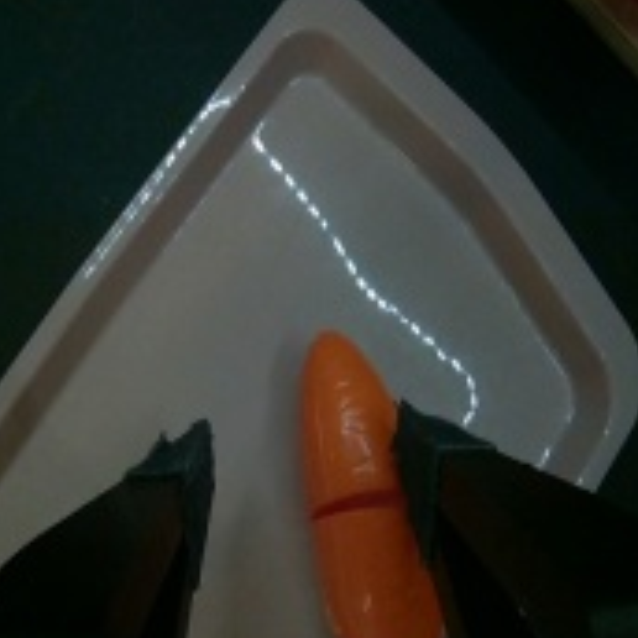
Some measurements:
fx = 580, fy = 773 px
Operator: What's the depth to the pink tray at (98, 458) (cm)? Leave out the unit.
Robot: 17
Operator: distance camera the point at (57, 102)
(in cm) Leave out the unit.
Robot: 18
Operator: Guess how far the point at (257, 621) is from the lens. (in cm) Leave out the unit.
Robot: 16
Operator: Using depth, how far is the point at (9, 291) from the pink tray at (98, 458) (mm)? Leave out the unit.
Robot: 47
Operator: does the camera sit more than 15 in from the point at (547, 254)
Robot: no
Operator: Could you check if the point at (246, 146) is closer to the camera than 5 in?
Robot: no
